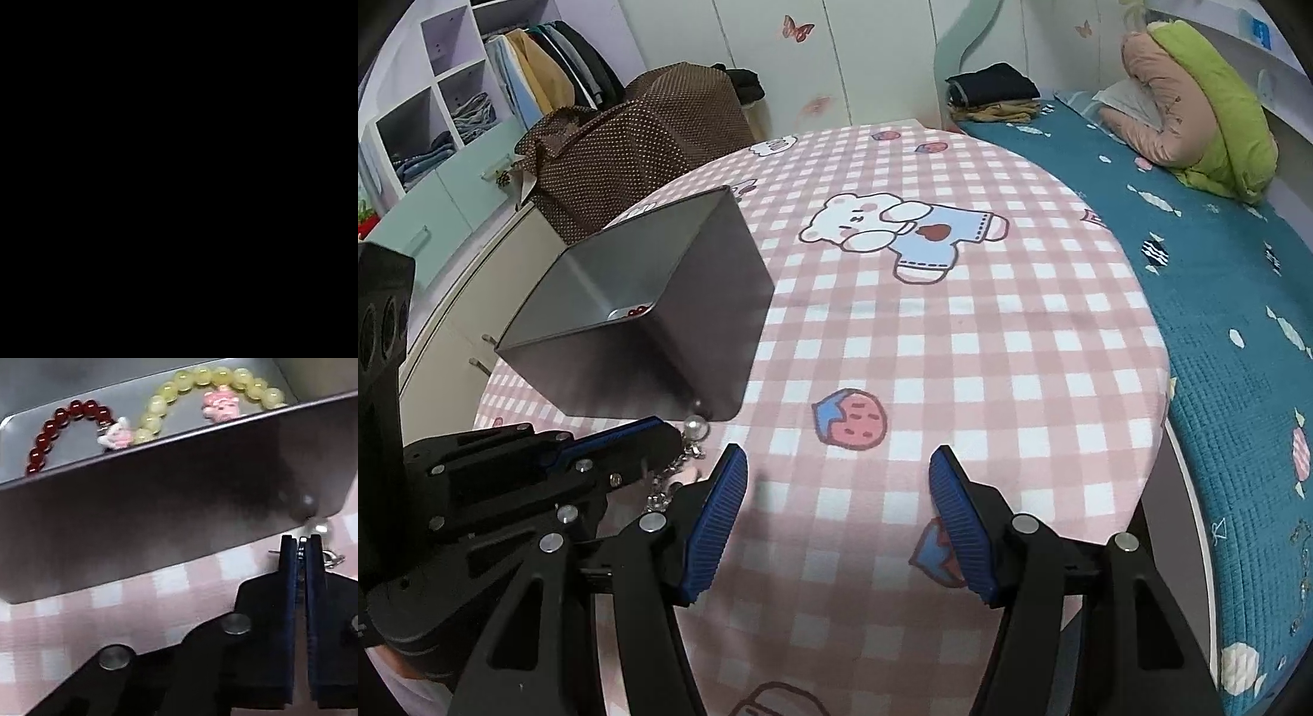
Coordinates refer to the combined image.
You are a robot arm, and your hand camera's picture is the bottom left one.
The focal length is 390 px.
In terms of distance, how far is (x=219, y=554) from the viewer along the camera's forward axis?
139 millimetres

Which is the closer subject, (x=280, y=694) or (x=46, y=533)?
(x=280, y=694)

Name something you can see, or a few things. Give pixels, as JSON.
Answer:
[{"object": "pearl bead", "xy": [317, 528]}, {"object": "silver chain bracelet", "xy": [330, 556]}, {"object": "dark red bead bracelet", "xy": [61, 435]}, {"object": "yellow bead bracelet", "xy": [204, 387]}]

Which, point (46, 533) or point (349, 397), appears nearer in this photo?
point (349, 397)

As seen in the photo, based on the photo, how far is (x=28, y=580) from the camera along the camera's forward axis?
0.126 meters

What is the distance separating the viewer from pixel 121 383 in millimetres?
176

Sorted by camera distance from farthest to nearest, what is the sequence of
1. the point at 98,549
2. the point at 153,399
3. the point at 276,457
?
the point at 153,399 > the point at 98,549 > the point at 276,457

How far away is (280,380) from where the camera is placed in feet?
0.535

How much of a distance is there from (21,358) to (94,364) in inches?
1.38

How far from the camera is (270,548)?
0.450ft

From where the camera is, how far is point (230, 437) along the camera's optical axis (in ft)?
0.265

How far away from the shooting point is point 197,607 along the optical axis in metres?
0.133

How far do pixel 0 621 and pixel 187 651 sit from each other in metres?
0.097

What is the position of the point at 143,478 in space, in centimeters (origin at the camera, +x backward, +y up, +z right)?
(-8.8, 1.3, -0.8)

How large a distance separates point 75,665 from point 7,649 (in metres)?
0.030

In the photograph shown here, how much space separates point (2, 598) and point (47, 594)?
0.019 m

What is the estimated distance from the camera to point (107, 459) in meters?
0.079

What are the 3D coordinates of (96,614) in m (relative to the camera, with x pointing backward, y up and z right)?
(-0.137, -0.028, -0.031)
